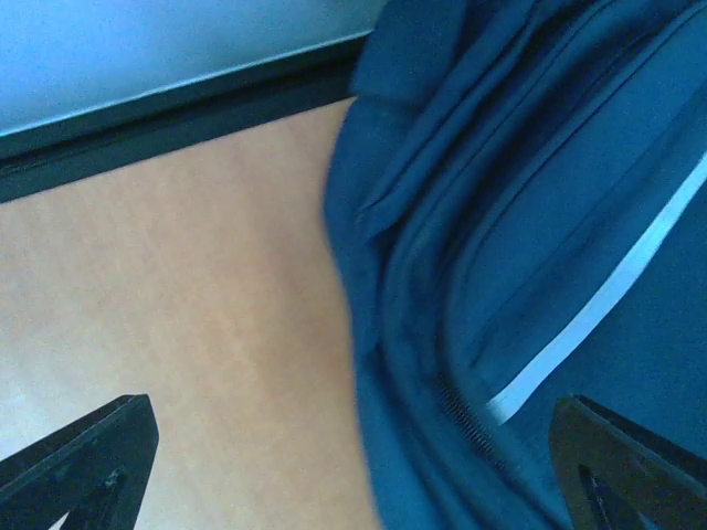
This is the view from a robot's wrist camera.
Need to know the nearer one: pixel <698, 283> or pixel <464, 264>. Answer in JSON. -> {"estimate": "pixel <464, 264>"}
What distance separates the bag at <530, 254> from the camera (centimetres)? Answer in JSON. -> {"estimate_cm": 15.9}
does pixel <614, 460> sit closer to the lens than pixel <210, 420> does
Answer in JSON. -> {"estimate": true}
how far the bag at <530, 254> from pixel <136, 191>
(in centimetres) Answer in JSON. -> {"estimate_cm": 15.7}
